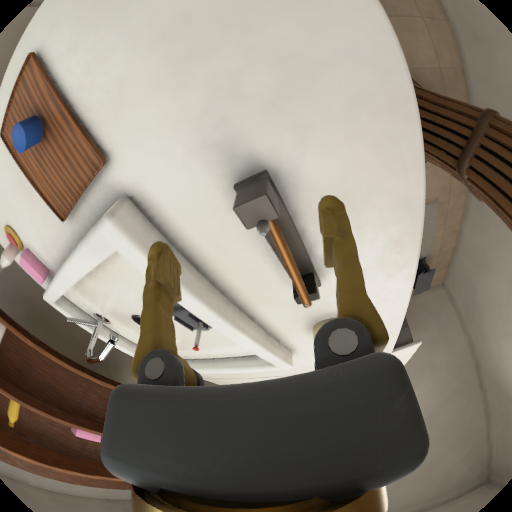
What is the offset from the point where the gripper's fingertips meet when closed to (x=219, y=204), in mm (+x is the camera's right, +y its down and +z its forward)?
(-46, -63, 162)

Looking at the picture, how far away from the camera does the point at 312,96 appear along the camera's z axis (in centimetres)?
18.1

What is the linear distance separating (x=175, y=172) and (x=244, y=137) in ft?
0.36

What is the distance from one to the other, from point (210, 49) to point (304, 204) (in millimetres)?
248

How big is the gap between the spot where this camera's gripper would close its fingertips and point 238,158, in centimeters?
15.8

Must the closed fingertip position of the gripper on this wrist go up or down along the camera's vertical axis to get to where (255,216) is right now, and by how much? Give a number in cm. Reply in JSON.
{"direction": "up", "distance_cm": 3.1}

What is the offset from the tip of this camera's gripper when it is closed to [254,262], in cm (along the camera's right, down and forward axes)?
(0.6, 2.7, 24.9)

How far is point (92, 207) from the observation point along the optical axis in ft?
0.97

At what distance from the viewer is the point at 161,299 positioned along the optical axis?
9.7 cm

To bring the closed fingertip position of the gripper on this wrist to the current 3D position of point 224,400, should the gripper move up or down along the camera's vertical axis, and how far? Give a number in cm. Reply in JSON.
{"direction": "down", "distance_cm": 4.7}

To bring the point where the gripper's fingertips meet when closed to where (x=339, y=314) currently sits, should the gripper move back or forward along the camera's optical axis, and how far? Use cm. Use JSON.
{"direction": "back", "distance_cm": 6.9}

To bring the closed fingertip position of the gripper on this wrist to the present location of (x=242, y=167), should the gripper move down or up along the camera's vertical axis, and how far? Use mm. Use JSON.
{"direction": "up", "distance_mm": 103}

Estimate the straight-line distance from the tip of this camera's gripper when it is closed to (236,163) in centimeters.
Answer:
15.9

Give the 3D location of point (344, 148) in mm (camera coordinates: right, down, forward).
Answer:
(115, -140, 224)

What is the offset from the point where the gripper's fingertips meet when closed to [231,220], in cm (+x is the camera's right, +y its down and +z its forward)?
(-3.0, -4.2, 18.3)

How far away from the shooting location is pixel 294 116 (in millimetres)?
202

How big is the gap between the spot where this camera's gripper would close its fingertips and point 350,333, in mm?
97

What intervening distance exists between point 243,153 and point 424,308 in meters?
2.62

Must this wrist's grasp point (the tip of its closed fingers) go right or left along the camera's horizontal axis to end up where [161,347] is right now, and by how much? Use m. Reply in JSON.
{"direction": "left", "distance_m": 0.030}

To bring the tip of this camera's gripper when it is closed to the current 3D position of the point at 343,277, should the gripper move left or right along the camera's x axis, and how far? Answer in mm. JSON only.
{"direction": "right", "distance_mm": 43}
